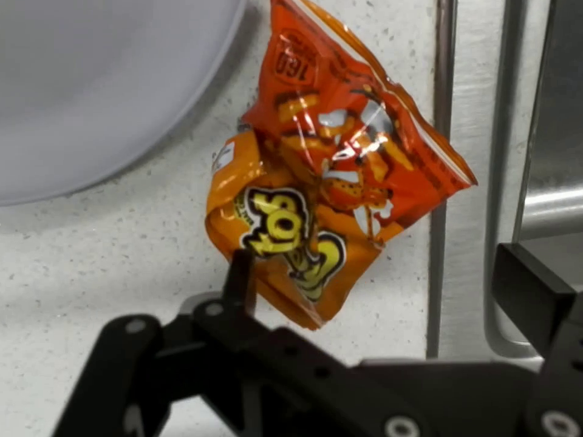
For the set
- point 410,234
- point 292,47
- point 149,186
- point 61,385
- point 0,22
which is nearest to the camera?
point 292,47

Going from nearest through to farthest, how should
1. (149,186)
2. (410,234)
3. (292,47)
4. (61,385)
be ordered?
(292,47)
(149,186)
(410,234)
(61,385)

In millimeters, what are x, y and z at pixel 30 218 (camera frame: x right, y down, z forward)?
(-131, 0, 223)

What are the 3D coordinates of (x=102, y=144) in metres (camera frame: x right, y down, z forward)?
(-0.084, -0.033, 0.196)

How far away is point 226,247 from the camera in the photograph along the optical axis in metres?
0.17

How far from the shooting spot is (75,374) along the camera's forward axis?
0.929ft

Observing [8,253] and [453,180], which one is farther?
[8,253]

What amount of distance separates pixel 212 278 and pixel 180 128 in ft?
0.29

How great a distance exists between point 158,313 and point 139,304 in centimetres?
1.2

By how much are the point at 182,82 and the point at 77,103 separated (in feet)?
0.16

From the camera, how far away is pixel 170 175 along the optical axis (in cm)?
21.5

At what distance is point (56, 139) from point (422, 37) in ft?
0.55

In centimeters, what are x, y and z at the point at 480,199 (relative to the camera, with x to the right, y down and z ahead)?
(9.8, -1.0, 23.0)

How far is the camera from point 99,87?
0.19 m

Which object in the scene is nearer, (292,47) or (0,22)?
(292,47)

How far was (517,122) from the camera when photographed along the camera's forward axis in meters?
0.21

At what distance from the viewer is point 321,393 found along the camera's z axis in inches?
3.04

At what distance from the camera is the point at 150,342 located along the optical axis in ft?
0.33

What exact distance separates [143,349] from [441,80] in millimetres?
168

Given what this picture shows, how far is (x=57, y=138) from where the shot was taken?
19.7 cm

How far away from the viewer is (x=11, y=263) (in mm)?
236

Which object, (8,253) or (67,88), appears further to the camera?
(8,253)

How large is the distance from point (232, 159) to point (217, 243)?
0.03 metres
